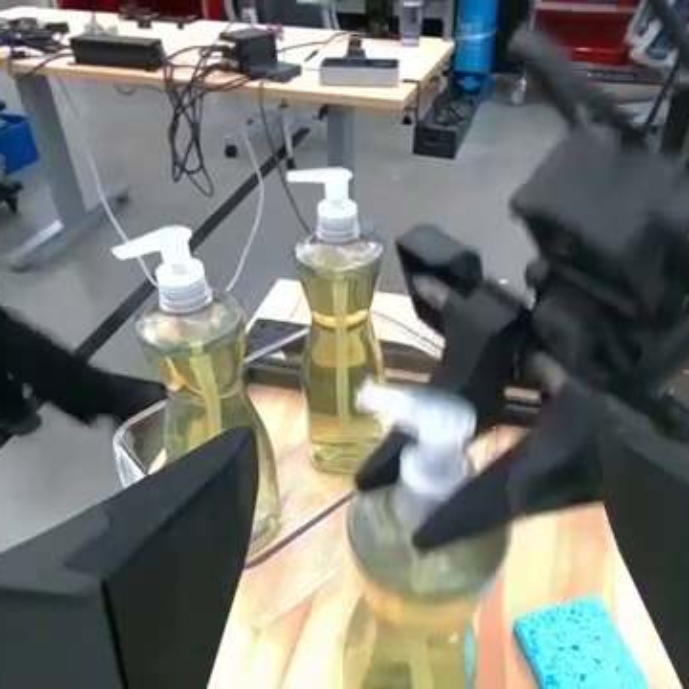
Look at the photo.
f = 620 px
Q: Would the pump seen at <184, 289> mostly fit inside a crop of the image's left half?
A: yes
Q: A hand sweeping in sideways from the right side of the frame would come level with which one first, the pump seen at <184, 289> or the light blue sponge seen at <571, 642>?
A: the light blue sponge
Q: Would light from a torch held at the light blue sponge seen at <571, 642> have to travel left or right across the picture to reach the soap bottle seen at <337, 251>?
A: left
